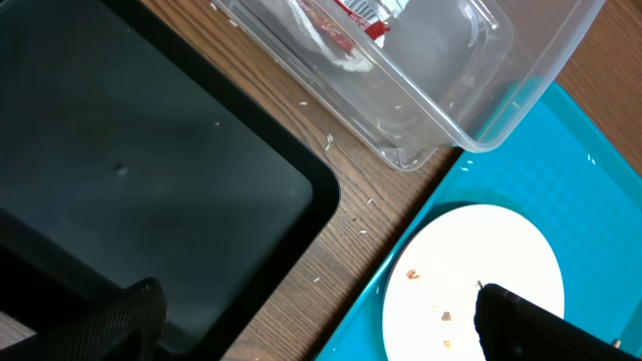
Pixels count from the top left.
left/right shift for the white plate at [479, 245] - 146 millimeters to the right
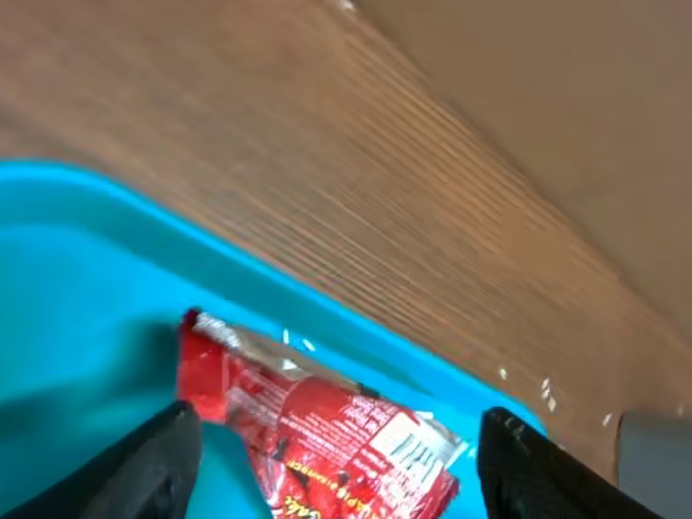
left/right shift for the red wrapper at [351, 459] - 3 millimeters to the right
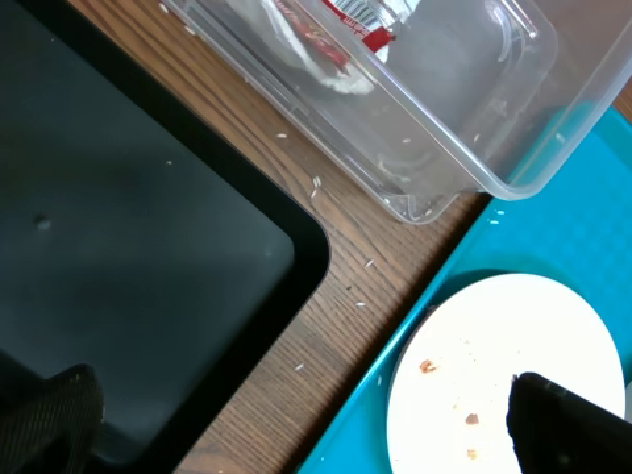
left/right shift for the white plate at [518, 327] - 149 millimeters to the right
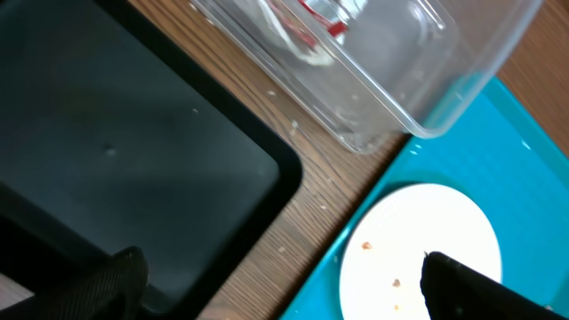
left/right shift for the black tray at [145, 164] - 116 millimeters to the left
